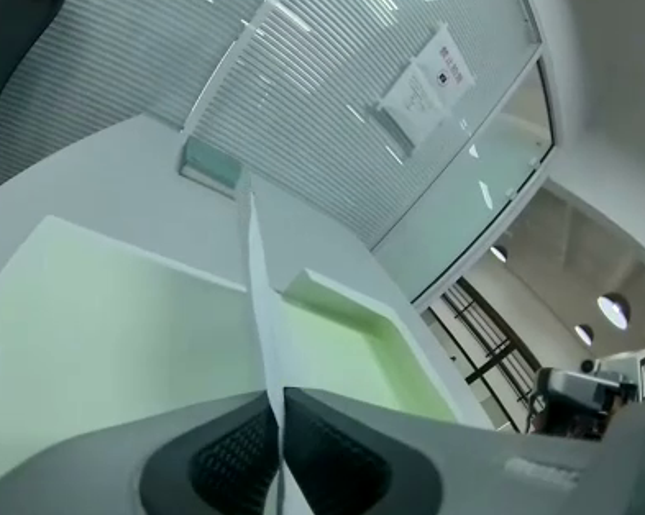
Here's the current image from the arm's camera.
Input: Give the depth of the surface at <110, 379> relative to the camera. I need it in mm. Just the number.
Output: 120
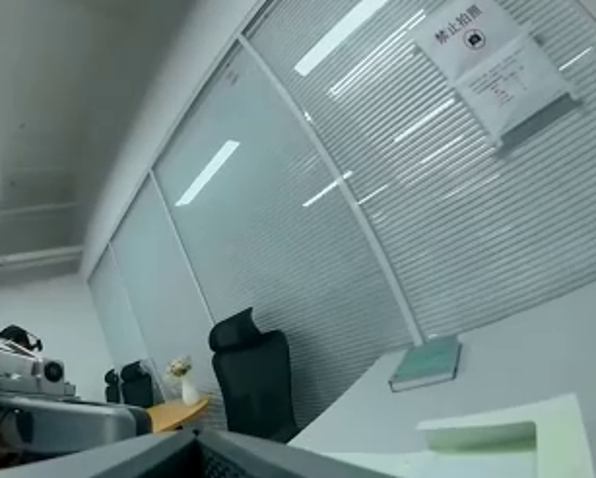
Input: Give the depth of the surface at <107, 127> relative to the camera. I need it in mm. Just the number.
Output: 2344
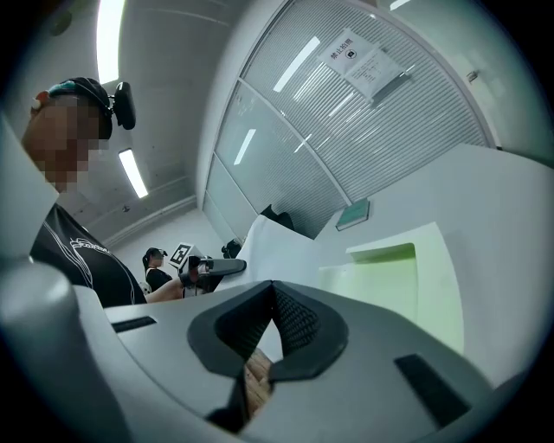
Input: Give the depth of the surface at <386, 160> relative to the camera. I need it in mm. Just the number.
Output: 632
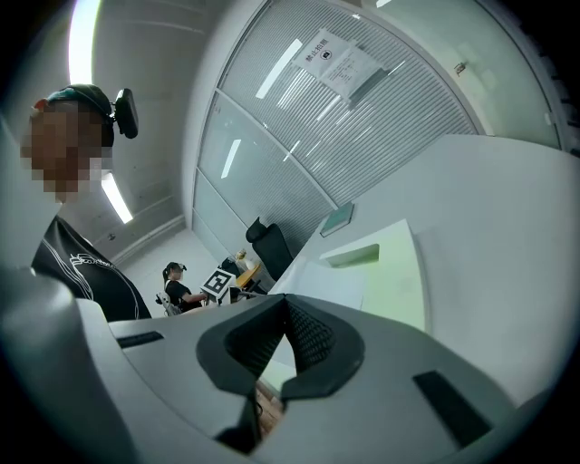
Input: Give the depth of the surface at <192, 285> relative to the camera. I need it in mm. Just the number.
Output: 2873
